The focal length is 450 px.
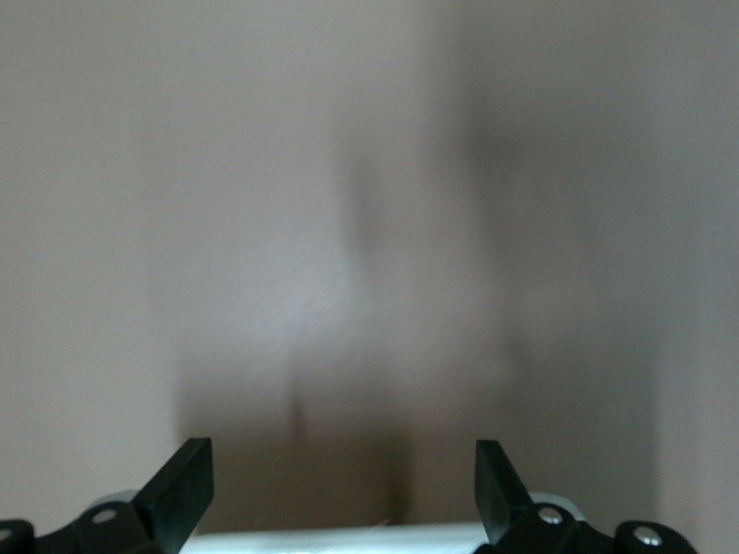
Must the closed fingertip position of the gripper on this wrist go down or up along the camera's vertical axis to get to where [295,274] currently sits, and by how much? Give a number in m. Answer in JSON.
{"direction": "up", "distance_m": 0.068}

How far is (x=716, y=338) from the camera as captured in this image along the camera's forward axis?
0.314 metres

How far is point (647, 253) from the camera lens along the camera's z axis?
0.308 m

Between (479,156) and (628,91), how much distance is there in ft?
0.347

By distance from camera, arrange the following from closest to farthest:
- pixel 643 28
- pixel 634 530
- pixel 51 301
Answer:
pixel 634 530 → pixel 643 28 → pixel 51 301

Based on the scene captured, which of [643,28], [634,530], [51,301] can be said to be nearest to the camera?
[634,530]

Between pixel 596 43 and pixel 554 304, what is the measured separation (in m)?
0.175

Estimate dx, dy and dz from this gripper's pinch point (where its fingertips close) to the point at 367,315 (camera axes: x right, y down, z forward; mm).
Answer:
(6, -38, 158)

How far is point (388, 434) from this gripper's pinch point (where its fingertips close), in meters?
0.180

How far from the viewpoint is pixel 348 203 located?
312 mm

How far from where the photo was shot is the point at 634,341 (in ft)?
1.040

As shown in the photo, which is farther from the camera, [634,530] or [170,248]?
[170,248]

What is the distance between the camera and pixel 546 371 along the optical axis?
0.323 m

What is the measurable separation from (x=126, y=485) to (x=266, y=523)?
114mm

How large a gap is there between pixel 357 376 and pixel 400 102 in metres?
0.196

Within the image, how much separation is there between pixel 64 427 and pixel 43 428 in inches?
0.66

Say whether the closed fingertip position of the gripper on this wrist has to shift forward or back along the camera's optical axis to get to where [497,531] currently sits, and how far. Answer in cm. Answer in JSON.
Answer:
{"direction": "back", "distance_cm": 4.4}

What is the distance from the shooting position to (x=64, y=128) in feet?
1.028

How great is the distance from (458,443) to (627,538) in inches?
9.75

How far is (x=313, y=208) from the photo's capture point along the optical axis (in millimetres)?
314

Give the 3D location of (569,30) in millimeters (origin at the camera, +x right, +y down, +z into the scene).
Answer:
(129, -165, 290)

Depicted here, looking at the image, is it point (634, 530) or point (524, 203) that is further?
point (524, 203)

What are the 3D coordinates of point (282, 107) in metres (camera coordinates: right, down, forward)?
(-0.062, -0.119, 0.305)

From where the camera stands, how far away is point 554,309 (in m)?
0.316

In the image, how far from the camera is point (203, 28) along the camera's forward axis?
0.300m

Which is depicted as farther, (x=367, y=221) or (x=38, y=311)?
(x=38, y=311)

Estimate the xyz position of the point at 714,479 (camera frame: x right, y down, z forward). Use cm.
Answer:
(25.2, 14.6, 32.8)
